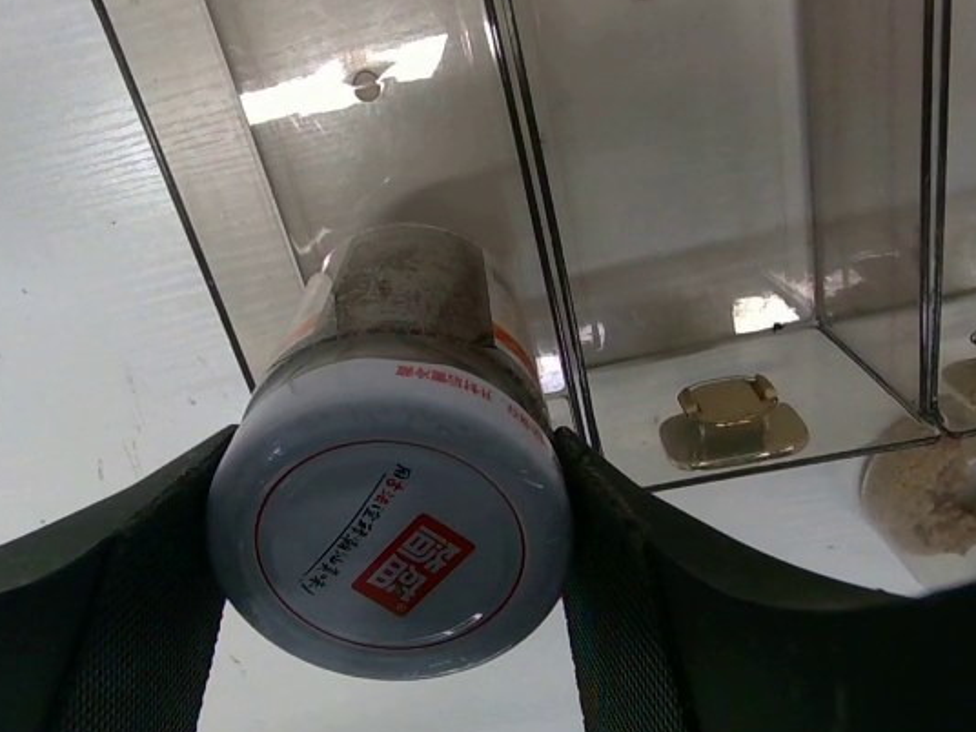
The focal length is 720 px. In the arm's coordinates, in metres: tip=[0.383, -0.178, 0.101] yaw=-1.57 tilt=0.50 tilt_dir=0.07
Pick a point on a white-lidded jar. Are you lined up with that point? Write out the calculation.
White-lidded jar: at (390, 523)
Where the gripper would land: (395, 436)
Offset right in the picture ≈ 0.003 m
Offset up in the picture ≈ 0.007 m (as if seen from straight overhead; perspective puts the point's pixel below the landing spot)
Picture right, in the arm's axes = (cos(yaw), sin(yaw)) = (cos(-1.57), sin(-1.57)) = (0.001, -1.000)
Picture up, in the arm's axes = (-sin(yaw), cos(yaw)) = (1.000, 0.001)
Move = offset right * picture right + offset up * picture up = 0.003 * (0.001, -1.000) + 0.007 * (1.000, 0.001) = (0.007, -0.003) m
Target = tip + move = (0.383, -0.178) + (0.007, -0.003) = (0.390, -0.181) m
Length of the move = sqrt(0.007^2 + (-0.003)^2) = 0.008 m
Lined up (within 0.02 m)? 0.008 < 0.02, so yes
